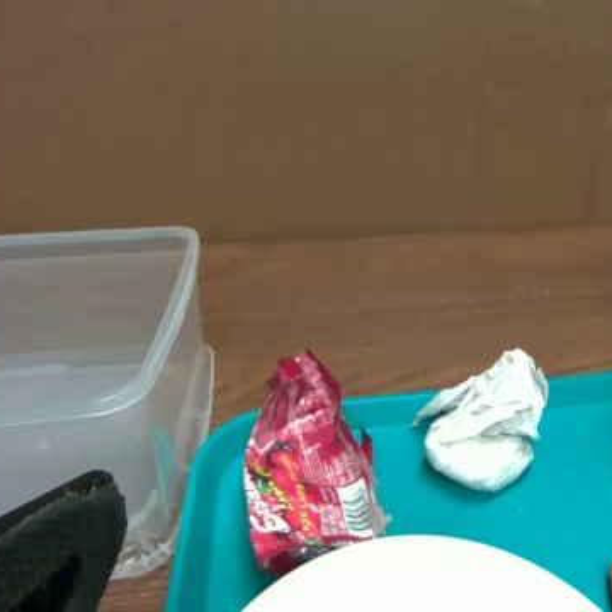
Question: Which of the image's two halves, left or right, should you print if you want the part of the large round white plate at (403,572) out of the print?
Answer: left

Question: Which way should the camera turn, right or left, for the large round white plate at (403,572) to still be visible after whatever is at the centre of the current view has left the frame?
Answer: right

